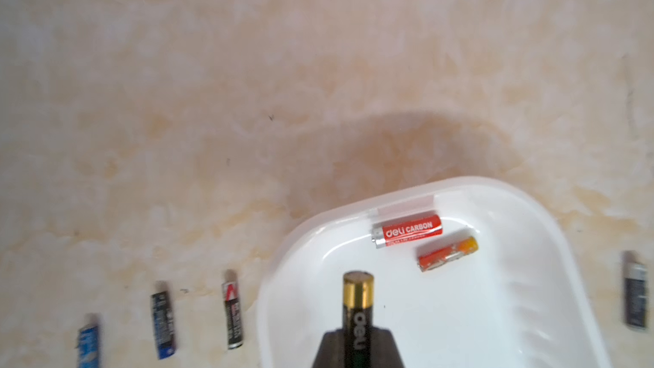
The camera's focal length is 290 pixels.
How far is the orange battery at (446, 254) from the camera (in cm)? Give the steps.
True size ≈ 4.4 cm
Edge pixels: (418, 265), (476, 243)
Size in the image = √((476 - 418)² + (265 - 243)²) = 62 px
Distance from the camera = focal length × true size / size in the image = 290 × 4.4 / 62 = 20.6 cm
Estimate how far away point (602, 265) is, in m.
0.211
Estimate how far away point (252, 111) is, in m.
0.241
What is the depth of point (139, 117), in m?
0.244
